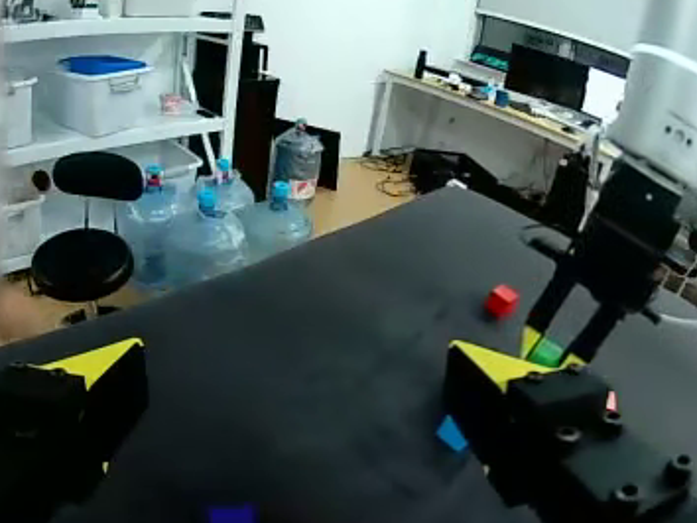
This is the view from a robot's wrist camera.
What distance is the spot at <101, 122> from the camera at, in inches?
approximately 44.8 inches

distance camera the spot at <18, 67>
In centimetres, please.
approximately 108.6 centimetres

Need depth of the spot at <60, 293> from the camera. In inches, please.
approximately 34.6 inches

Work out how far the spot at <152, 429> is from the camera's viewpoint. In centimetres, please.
approximately 30.0 centimetres

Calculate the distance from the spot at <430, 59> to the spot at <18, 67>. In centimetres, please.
approximately 273.3 centimetres

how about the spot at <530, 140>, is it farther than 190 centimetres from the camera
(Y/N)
Y

